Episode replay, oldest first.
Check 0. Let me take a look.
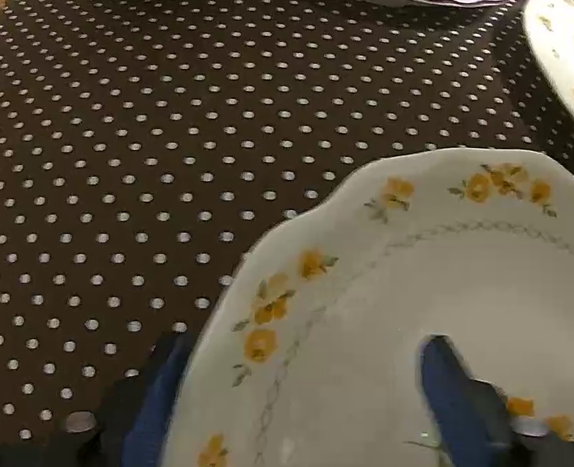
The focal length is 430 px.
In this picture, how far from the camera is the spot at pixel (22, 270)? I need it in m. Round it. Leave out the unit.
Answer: 0.14
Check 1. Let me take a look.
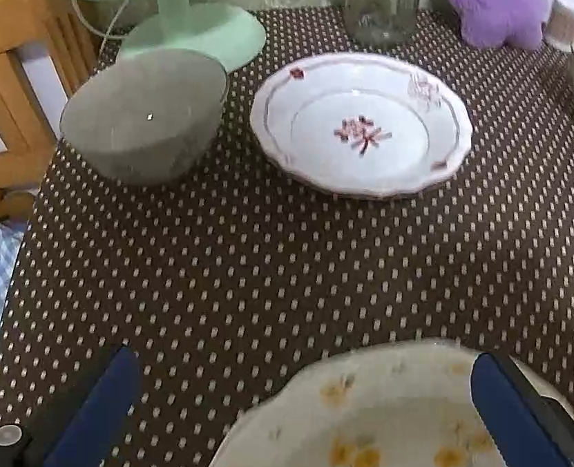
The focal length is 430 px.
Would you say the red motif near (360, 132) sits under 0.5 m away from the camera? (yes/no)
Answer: yes
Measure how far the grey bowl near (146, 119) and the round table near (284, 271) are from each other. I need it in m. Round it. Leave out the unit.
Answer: 0.17
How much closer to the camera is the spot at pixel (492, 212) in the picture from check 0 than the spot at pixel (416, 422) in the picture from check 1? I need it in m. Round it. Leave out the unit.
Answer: 0.05
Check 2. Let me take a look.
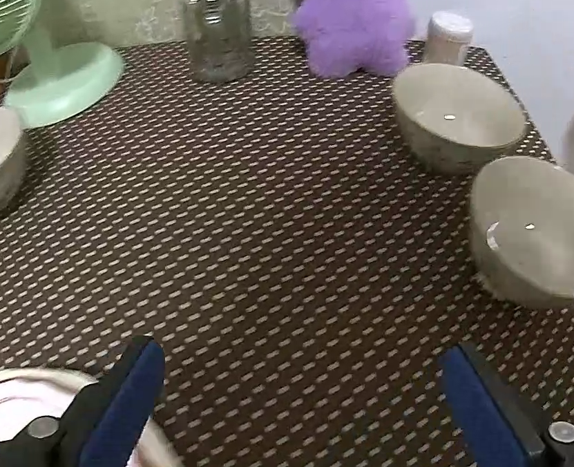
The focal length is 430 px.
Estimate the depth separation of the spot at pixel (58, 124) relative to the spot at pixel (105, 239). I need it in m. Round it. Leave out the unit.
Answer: 0.10
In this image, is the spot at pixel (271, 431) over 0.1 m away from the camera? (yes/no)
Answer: yes
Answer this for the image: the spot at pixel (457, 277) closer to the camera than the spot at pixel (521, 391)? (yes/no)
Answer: no
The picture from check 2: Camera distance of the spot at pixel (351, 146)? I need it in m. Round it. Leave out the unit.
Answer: 0.39
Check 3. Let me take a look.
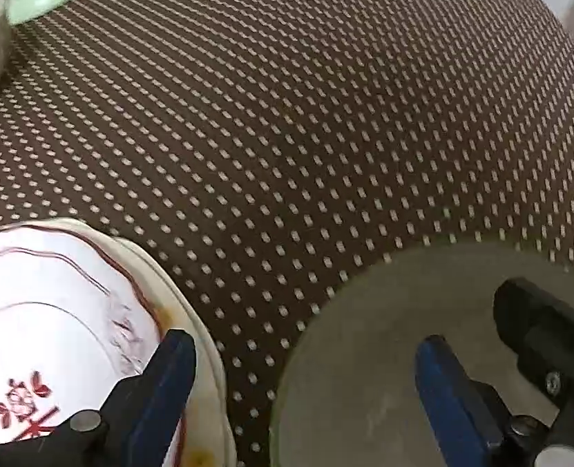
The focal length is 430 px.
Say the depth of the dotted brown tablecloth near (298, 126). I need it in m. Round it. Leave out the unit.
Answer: 0.27
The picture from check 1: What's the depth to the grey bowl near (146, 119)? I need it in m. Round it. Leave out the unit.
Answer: 0.32
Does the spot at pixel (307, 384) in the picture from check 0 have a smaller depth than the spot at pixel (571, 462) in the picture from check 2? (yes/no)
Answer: no
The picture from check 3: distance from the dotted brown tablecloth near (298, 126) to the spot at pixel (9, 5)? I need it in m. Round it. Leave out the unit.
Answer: 0.39
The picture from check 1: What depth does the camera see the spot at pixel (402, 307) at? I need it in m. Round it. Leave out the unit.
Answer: 0.25
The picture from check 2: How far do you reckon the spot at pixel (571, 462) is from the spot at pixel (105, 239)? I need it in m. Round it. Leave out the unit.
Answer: 0.35
